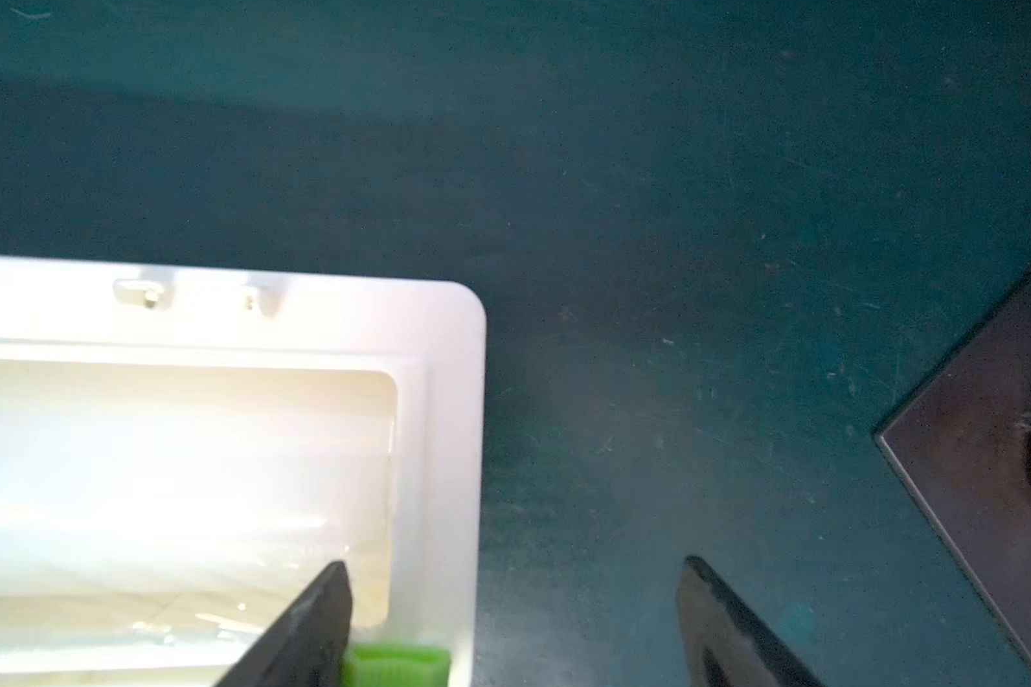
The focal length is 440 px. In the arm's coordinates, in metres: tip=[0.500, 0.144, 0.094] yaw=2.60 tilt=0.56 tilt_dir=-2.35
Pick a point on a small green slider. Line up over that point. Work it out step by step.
Small green slider: at (396, 678)
Spot straight below the gripper: (475, 506)
Offset right in the image ≈ -0.023 m
Offset up in the image ≈ -0.009 m
Image right, in the arm's axes = (cos(yaw), sin(yaw)) = (cos(2.60), sin(2.60)) = (-0.857, 0.516)
Image up, in the arm's axes = (-sin(yaw), cos(yaw)) = (-0.516, -0.857)
Move = offset right × image right + offset up × image up = -0.023 × (-0.857, 0.516) + (-0.009) × (-0.516, -0.857) = (0.024, -0.004) m
New position = tip + move = (0.500, 0.144) + (0.024, -0.004) = (0.524, 0.140) m
Distance to move = √(0.024² + (-0.004)²) = 0.024 m
Already lined up (within 0.02 m)? 0.024 ≥ 0.02, so no
